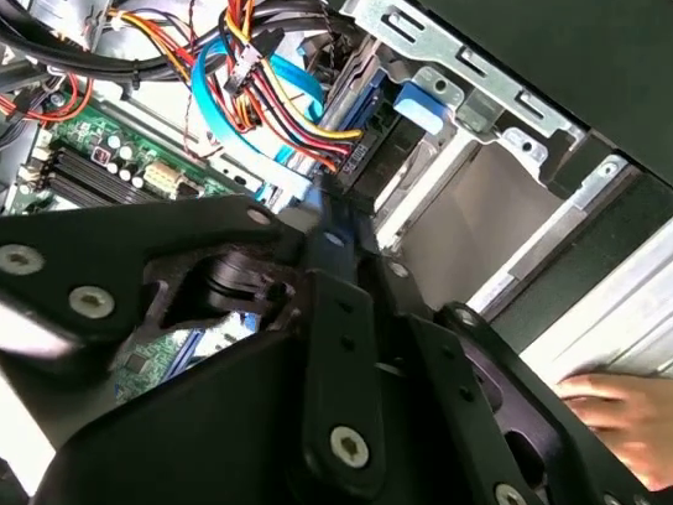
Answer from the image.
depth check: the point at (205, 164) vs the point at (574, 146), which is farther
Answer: The point at (205, 164) is further.
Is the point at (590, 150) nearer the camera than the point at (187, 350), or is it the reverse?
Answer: The point at (590, 150) is nearer the lens.
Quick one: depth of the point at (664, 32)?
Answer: I'd estimate 0.13m.
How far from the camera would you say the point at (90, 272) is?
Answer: About 0.07m from the camera.
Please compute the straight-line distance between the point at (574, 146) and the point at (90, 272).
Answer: approx 0.14m
